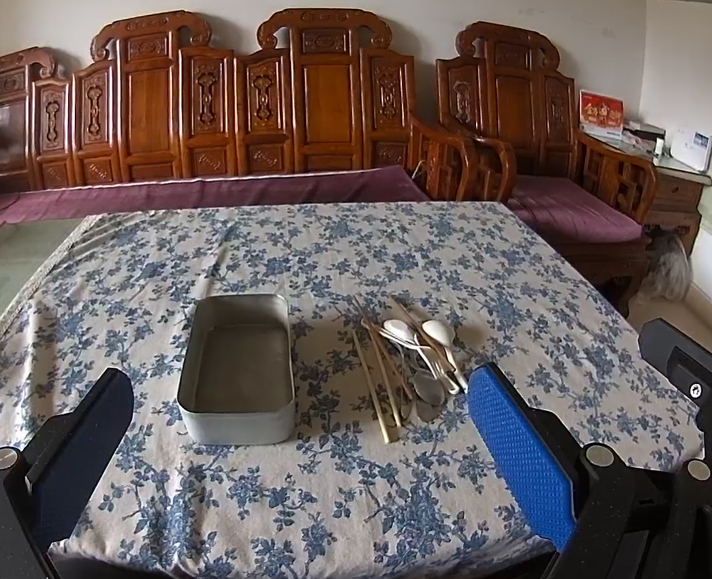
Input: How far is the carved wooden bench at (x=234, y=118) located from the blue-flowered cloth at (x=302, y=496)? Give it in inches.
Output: 56
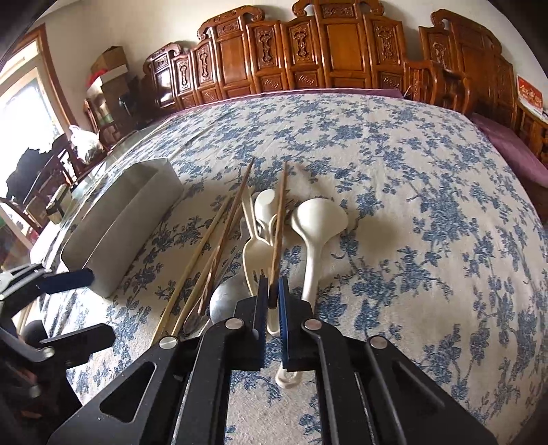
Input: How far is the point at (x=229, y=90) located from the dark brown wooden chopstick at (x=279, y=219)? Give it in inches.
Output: 55
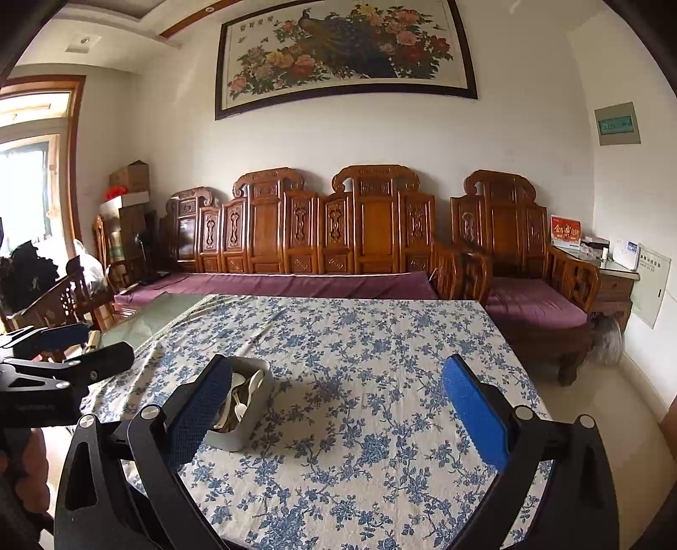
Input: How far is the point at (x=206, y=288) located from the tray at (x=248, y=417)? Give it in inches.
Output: 49
